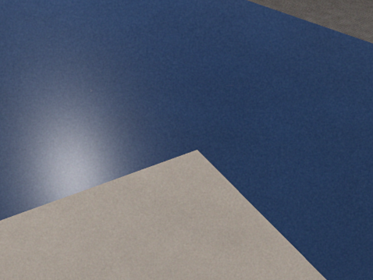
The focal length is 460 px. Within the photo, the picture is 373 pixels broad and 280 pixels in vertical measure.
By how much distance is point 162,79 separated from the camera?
1.296 feet

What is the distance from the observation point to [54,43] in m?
0.452

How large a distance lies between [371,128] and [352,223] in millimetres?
104

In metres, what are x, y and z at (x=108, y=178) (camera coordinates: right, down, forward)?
(-0.049, 0.024, 0.291)

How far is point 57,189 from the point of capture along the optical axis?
0.283 m

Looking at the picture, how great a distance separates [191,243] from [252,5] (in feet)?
1.215

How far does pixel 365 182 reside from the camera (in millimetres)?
286

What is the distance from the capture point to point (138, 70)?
0.409 meters

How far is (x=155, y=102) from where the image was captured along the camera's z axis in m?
0.364

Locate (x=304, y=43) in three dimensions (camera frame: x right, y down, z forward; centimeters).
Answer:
(11.7, -9.5, 45.4)

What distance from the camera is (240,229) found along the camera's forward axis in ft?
0.838

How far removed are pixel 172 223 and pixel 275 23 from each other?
311mm

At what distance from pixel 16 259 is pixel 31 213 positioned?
0.033 meters

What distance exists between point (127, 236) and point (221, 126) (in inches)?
4.69

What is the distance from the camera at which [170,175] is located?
29.3 cm

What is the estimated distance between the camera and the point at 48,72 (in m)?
0.405

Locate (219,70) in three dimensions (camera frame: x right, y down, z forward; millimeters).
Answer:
(29, -62, 409)
